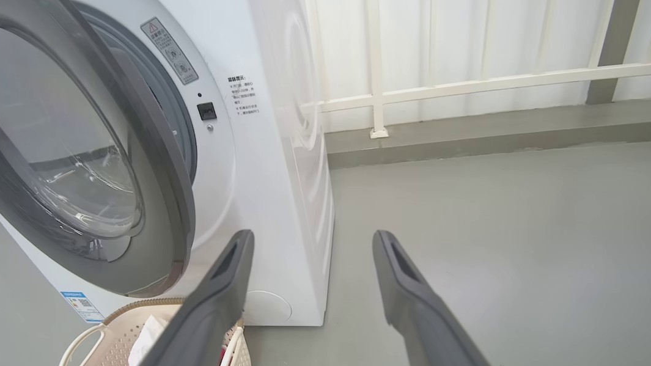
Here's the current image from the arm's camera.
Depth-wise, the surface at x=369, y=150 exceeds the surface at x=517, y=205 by 34.9 cm.
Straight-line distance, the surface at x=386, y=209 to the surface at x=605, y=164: 75.4 cm.
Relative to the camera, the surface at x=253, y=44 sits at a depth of 35.5 cm.
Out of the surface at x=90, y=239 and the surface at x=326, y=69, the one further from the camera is the surface at x=326, y=69.
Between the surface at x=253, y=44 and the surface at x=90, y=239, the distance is 42.0 cm.
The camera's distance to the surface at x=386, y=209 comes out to 98.9 cm.
